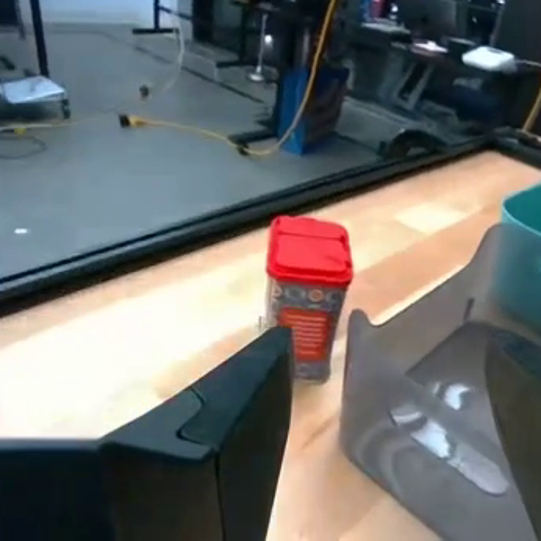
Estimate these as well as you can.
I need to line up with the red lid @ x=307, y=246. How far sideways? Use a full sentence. Relative to the jaws, the side-to-side position of the red lid @ x=307, y=246 is 2.5 cm left.
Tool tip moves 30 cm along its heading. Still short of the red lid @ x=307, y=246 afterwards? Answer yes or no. No.
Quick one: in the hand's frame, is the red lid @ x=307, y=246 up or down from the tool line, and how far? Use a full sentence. The TCP, moving up or down in the tool frame to center on the red lid @ x=307, y=246, needs to go 3.5 cm down.
